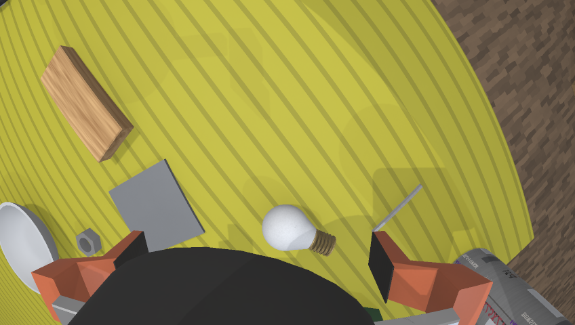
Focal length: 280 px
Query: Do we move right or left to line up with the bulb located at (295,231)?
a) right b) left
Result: a)
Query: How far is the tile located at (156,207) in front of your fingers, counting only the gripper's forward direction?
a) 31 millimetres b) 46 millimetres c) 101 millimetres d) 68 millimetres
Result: d)
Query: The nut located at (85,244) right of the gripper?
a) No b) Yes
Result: a)
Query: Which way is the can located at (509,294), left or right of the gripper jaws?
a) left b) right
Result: b)
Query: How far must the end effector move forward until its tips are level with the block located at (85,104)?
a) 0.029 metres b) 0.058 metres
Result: b)
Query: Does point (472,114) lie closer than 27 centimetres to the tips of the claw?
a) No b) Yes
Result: b)
